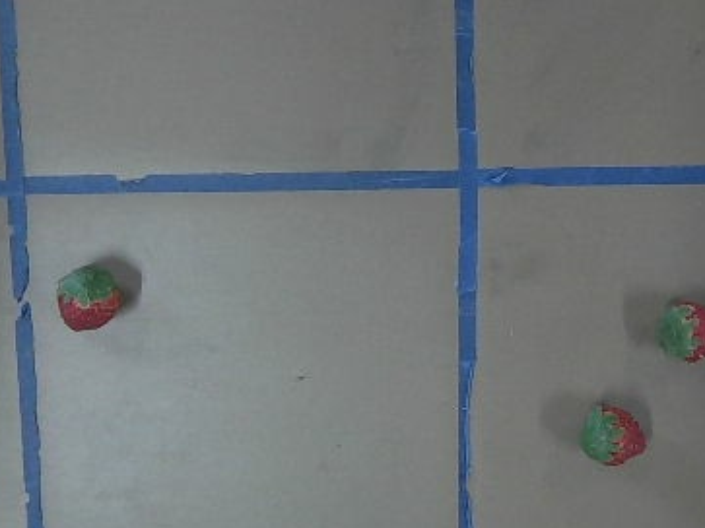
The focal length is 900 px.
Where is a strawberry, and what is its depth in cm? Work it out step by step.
Pixel: (90, 297)
Edges: (71, 272), (104, 325)
Size in pixels = sqrt((104 - 71)**2 + (325 - 272)**2) = 62 px
Real size ~ 3.2 cm
Depth = focal length * real size / size in pixels = 900 * 3.2 / 62 = 46.5 cm
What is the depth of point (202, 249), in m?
0.494
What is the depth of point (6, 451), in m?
0.505
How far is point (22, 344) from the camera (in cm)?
49.9
